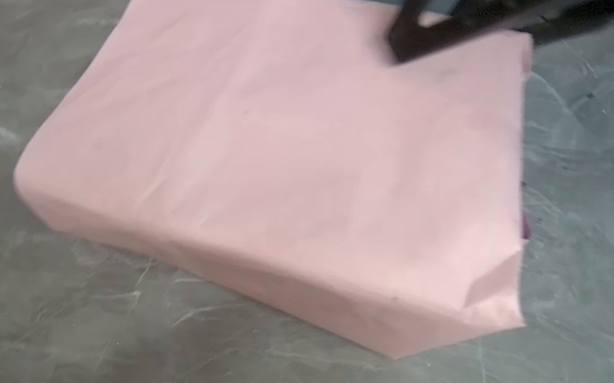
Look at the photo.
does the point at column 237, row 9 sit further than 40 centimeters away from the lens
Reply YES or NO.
NO.
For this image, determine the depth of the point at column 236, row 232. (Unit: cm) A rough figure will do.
The point at column 236, row 232 sits about 16 centimeters away.
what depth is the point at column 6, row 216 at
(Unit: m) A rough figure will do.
Looks like 0.24 meters.
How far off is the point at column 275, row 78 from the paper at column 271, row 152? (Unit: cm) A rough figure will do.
Around 4 centimeters.
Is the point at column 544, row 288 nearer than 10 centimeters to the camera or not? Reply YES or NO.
NO.
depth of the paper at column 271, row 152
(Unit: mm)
The depth is 177 millimeters.
